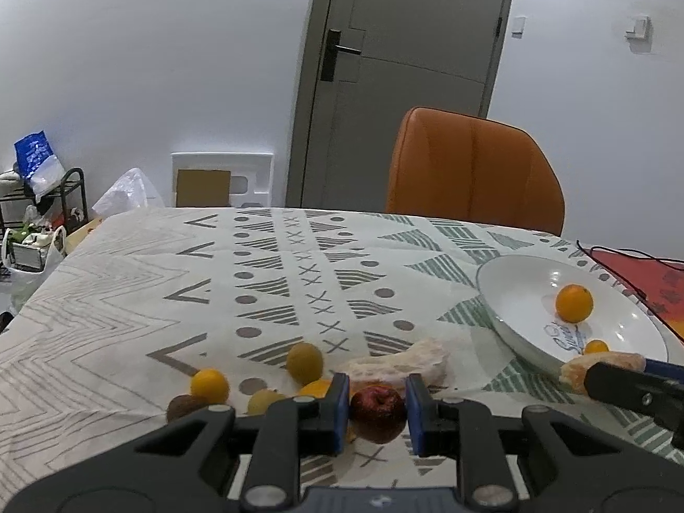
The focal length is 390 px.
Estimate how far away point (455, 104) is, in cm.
165.6
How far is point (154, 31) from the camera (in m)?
1.141
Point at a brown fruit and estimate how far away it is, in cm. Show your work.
Location: (304, 362)
Endpoints: (292, 376), (319, 349)
Apparent span = √((319 − 292)² + (376 − 349)²) = 38 px
True span ≈ 2.5 cm
Depth = focal length × true span / apparent span = 390 × 2.5 / 38 = 25.7 cm
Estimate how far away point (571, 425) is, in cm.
8.2
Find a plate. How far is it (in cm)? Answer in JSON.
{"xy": [518, 287], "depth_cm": 39.0}
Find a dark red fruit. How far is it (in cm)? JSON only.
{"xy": [376, 407], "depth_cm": 12.6}
